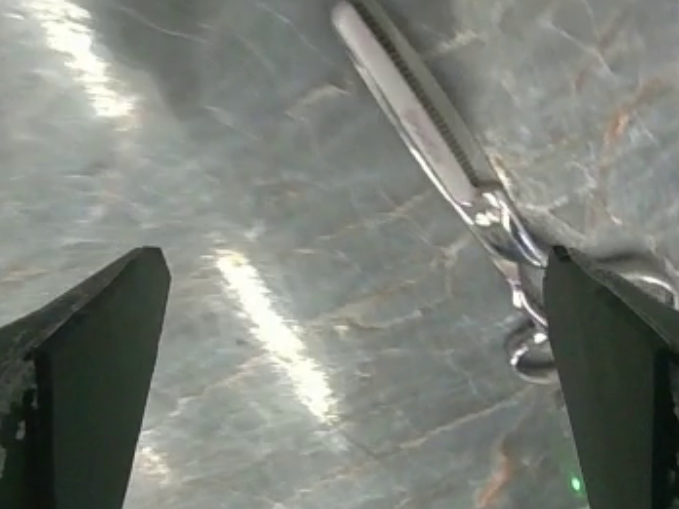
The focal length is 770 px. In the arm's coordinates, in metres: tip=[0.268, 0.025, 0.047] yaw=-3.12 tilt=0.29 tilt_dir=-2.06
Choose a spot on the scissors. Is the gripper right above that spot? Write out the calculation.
Scissors: at (389, 65)
Going straight down, the gripper lands at: (330, 146)
Gap right in the image ~ 0.014 m
Gap up in the image ~ 0.021 m
Image right, in the arm's axes = (cos(yaw), sin(yaw)) = (cos(-3.12), sin(-3.12)) = (-1.000, -0.022)
Image up, in the arm's axes = (-sin(yaw), cos(yaw)) = (0.022, -1.000)
Move = gap right * image right + gap up * image up = 0.014 * (-1.000, -0.022) + 0.021 * (0.022, -1.000) = (-0.014, -0.021) m
Target = tip + move = (0.268, 0.025) + (-0.014, -0.021) = (0.254, 0.004) m
Distance to move = sqrt((-0.014)**2 + (-0.021)**2) = 0.025 m
Lined up (within 0.02 m)? 0.025 >= 0.02, so no
